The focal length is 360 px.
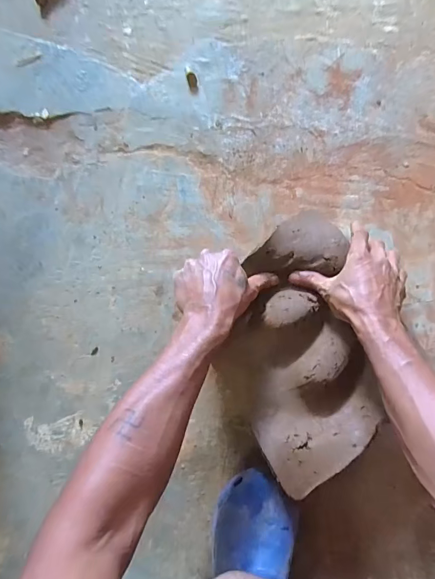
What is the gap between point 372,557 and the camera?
1.568 ft

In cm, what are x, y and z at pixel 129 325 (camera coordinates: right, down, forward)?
(-13.3, 5.7, 55.9)

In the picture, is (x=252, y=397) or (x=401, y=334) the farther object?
(x=252, y=397)

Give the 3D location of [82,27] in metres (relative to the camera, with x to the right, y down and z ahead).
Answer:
(-0.223, -0.436, 0.641)

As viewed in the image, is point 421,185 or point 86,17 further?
point 86,17

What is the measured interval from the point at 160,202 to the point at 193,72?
223 mm

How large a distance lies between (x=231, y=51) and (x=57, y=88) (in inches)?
11.58

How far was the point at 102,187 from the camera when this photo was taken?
0.61m

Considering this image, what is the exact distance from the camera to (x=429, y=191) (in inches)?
22.05

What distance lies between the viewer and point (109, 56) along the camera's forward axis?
24.90 inches

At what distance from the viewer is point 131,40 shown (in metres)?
0.63

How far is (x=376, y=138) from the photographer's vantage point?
0.58 meters

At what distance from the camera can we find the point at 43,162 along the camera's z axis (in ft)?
2.02

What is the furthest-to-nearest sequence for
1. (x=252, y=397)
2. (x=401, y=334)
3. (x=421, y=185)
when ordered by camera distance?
1. (x=421, y=185)
2. (x=252, y=397)
3. (x=401, y=334)

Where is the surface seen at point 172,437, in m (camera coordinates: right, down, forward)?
(-0.043, 0.144, 0.340)

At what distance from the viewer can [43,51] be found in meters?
0.64

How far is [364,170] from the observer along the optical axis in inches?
22.76

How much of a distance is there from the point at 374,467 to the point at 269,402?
0.20 metres

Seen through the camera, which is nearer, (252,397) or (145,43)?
(252,397)

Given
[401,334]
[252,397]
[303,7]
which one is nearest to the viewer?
[401,334]

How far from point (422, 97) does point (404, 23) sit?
134mm

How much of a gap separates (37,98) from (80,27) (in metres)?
0.14

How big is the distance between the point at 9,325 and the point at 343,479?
21.83 inches
